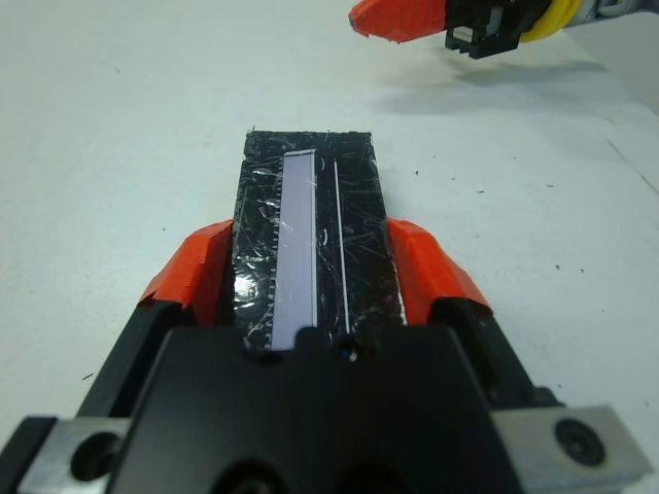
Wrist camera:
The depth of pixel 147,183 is 15.6 cm.
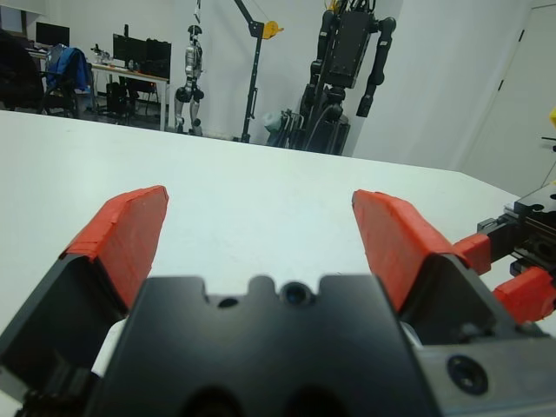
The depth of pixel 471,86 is 186.8 cm.
